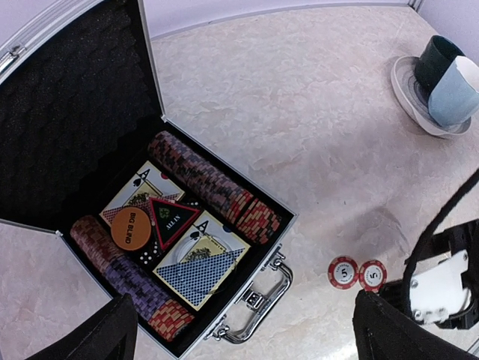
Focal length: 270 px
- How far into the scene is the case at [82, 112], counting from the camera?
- 203mm.
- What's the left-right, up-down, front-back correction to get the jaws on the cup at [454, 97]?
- Right 324mm, up 71mm, forward 255mm.
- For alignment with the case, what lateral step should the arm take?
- Left 142mm.
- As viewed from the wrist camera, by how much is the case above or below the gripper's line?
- Up 53mm.
